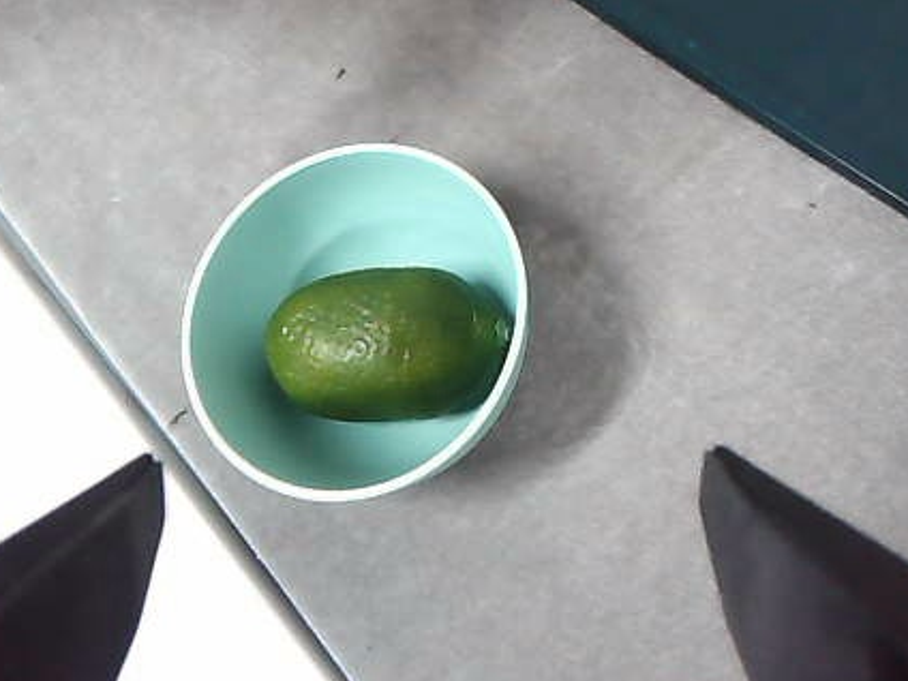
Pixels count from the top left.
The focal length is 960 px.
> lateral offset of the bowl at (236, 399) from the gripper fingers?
2.6 inches left, approximately.
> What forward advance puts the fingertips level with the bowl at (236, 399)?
7.2 inches or so.
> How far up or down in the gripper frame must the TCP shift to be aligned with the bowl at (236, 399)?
The gripper should go 3.7 inches down.
